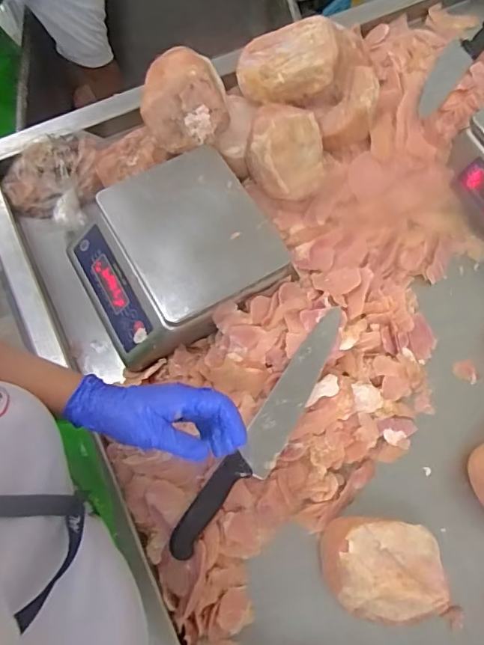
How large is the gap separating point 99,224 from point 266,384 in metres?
0.320

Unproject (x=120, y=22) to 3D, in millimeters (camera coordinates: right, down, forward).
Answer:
(-343, -846, 1397)

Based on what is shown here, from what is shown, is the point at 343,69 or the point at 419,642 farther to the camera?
the point at 343,69

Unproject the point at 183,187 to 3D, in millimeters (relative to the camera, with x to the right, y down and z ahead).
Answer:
(-80, -186, 681)

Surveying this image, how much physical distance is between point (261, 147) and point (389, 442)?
45.1cm

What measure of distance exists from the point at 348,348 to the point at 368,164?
1.058ft

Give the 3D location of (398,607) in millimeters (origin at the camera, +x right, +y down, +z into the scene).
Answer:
(177, 324, 563)

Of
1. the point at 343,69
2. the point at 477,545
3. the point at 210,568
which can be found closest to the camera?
the point at 210,568

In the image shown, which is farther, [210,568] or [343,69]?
[343,69]

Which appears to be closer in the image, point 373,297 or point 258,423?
point 258,423

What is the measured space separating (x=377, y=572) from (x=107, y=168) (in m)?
0.647

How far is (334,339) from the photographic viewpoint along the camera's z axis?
2.185 ft

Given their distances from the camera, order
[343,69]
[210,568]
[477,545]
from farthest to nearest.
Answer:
[343,69] > [477,545] > [210,568]

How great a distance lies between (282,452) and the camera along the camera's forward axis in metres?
0.632

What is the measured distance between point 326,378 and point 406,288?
0.201 meters

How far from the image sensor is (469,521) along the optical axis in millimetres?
655

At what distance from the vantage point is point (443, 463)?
683mm

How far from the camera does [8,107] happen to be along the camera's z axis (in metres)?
1.212

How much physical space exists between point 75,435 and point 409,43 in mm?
806

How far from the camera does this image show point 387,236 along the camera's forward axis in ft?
2.570

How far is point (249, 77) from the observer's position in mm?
720

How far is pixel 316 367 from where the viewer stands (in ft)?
2.128

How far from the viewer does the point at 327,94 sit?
74.6 centimetres
